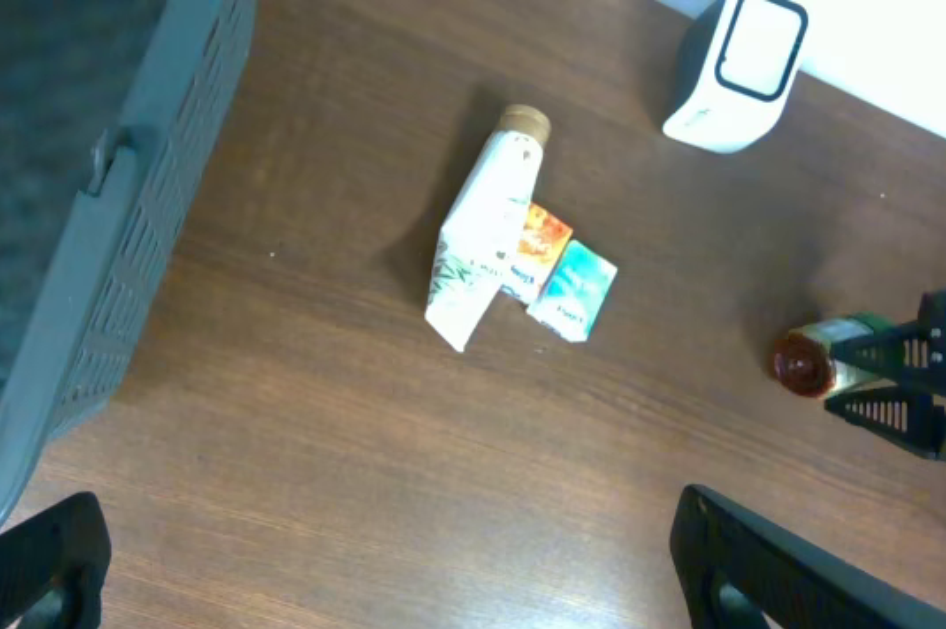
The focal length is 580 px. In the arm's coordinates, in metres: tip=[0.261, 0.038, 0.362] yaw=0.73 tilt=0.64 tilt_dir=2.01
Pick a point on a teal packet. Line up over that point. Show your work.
Teal packet: pixel (566, 306)
Where the gripper would land: (295, 430)
Error right in the picture ~ 0.222 m
Error up in the picture ~ 0.104 m
Picture right, in the arm's axes = (cos(yaw), sin(yaw)) = (cos(0.73), sin(0.73)) = (0.745, 0.667)
Picture up, in the arm's axes = (-sin(yaw), cos(yaw)) = (-0.667, 0.745)
Move = error right * picture right + error up * picture up = 0.222 * (0.745, 0.667) + 0.104 * (-0.667, 0.745) = (0.096, 0.226) m
Goal = tip + move = (0.261, 0.038) + (0.096, 0.226) = (0.357, 0.264) m
Length of the move = sqrt(0.096**2 + 0.226**2) = 0.246 m
Lined up before the move (within 0.02 m)? 0.246 >= 0.02, so no
